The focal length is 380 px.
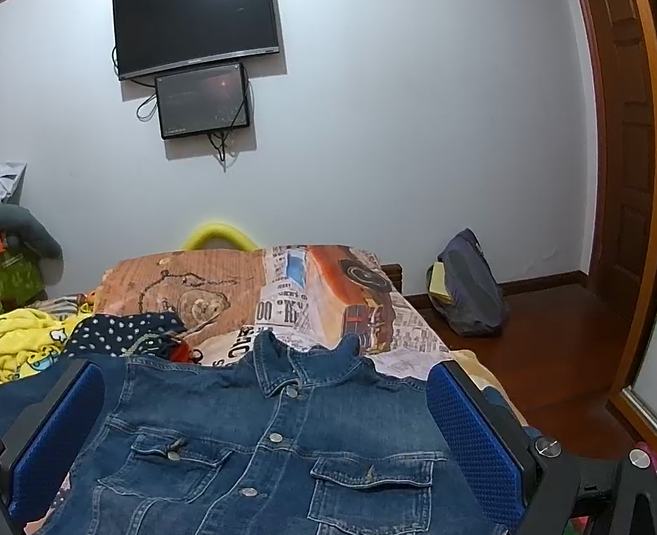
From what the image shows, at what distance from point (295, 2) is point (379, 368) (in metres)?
1.583

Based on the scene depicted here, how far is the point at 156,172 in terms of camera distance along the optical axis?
5.238ft

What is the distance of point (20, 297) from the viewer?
1.423 meters

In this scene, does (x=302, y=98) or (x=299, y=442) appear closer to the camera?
(x=299, y=442)

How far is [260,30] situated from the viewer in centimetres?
138.7

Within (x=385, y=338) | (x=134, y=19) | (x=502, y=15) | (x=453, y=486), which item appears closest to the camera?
(x=453, y=486)

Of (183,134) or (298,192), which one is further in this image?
(298,192)

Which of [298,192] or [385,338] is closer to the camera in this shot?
[385,338]

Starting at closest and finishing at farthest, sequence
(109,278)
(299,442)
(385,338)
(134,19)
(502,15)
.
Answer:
(299,442) → (385,338) → (109,278) → (134,19) → (502,15)

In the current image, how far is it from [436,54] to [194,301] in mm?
1539

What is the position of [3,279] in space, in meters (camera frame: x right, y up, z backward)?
(-1.493, -0.067, -1.302)

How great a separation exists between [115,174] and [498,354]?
75.63 inches

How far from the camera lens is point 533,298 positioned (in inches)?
76.69

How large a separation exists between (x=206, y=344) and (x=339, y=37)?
143.4cm

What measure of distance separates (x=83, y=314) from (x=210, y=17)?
1.331 meters

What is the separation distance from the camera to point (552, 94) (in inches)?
66.05

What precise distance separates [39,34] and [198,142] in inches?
43.65

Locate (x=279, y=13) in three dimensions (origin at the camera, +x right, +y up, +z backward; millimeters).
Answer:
(-170, 1125, -1424)

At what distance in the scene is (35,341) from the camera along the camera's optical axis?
615mm

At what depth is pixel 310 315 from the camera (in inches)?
31.94

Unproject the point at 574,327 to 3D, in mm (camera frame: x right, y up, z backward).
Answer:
(1260, -298, -1625)

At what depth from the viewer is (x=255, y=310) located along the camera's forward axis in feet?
2.599

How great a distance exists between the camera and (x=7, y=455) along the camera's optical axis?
0.052 metres
